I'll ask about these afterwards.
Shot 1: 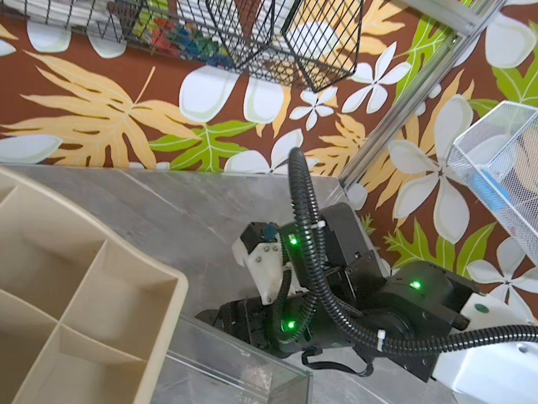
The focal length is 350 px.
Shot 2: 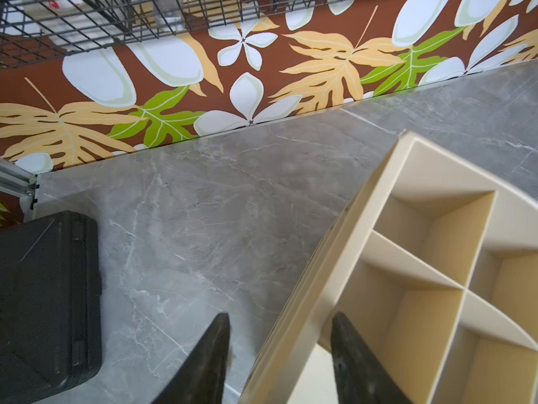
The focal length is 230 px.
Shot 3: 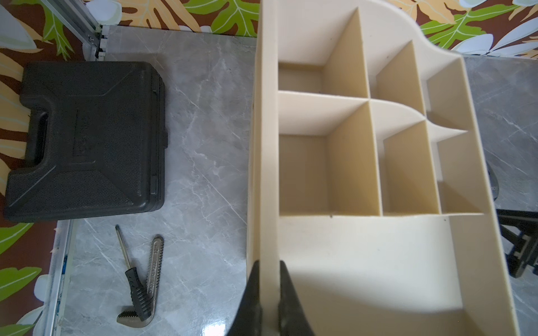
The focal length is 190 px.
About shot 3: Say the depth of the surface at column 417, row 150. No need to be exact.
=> About 14 centimetres from the camera.
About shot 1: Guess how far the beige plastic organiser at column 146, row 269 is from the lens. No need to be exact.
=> It's about 23 centimetres away.
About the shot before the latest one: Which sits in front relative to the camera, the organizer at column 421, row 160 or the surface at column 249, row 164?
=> The organizer at column 421, row 160.
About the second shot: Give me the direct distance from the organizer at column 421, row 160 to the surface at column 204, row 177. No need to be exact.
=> Around 38 centimetres, point to point.
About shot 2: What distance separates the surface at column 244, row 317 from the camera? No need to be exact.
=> Looks like 36 centimetres.
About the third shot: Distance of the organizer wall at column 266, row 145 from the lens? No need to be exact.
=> It's 8 centimetres away.
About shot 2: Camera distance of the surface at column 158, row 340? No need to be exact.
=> Around 35 centimetres.
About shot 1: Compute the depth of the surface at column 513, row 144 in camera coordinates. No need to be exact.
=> 60 centimetres or so.
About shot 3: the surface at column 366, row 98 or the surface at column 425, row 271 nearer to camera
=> The surface at column 366, row 98, by the look of it.
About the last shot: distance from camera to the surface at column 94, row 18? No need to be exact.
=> Maybe 39 centimetres.
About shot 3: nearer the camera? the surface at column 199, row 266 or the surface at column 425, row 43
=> The surface at column 425, row 43 is the nearer one.
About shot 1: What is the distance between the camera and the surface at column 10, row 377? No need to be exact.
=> Its depth is about 18 centimetres.
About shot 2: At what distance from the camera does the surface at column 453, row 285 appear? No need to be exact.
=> The depth is 11 centimetres.
